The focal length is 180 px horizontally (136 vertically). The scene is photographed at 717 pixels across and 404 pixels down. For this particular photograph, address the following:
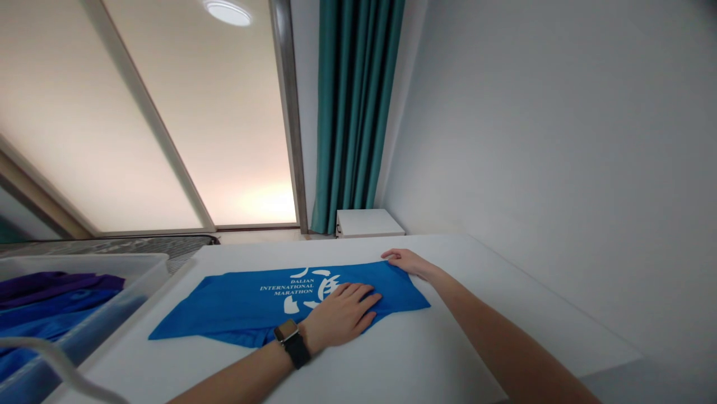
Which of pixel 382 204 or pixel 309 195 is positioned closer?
pixel 309 195

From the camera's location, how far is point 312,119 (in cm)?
107.4

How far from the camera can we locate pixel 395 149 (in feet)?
4.362

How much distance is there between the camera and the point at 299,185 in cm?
143.9

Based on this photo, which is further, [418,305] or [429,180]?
[429,180]

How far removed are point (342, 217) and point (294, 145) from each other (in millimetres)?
768

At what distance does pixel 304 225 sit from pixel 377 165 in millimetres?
1024

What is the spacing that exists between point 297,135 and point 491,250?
4.345ft

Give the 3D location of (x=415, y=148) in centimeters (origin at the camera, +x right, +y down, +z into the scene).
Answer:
(35.5, -45.6, 107.8)

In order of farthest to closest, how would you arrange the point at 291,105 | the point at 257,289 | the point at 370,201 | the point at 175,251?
1. the point at 370,201
2. the point at 291,105
3. the point at 175,251
4. the point at 257,289

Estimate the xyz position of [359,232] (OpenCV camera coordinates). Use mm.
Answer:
(10, 253, 1227)

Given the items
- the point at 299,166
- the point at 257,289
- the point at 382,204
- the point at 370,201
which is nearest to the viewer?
the point at 257,289

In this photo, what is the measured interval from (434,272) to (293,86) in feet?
4.471

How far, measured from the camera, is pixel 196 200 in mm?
1539

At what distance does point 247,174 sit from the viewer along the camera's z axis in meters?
1.448

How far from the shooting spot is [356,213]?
1.441m

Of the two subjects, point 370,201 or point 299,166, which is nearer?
point 299,166

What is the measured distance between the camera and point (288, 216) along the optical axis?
5.976 feet

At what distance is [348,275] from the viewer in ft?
1.447

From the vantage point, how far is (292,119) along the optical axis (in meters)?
1.114

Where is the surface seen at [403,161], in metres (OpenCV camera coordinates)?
(0.311, -0.394, 1.204)

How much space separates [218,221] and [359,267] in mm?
1879

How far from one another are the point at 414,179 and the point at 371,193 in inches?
16.94
